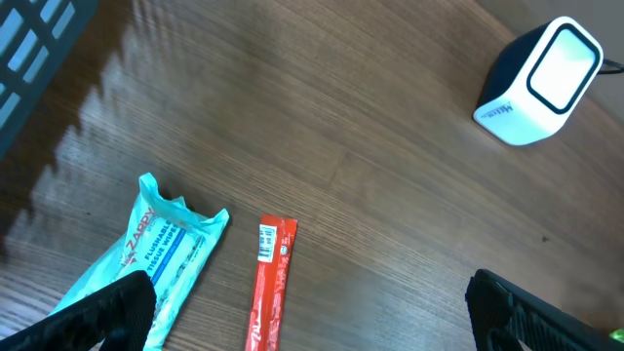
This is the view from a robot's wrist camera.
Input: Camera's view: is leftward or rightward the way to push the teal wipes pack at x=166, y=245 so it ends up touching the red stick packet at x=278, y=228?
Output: rightward
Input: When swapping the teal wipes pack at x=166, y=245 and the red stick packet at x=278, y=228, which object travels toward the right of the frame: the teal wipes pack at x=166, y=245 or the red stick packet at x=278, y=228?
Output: the teal wipes pack
